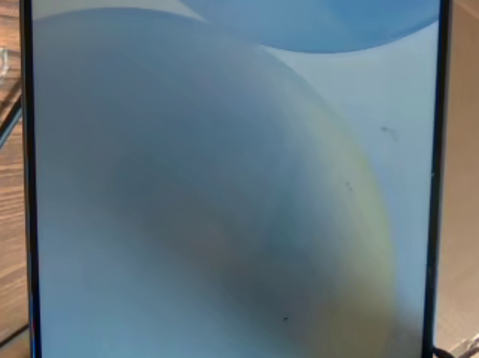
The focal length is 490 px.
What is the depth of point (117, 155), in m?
0.08
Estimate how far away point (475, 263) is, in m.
0.81
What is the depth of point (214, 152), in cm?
7.8
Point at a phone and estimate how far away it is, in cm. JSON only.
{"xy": [236, 72], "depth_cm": 7.5}
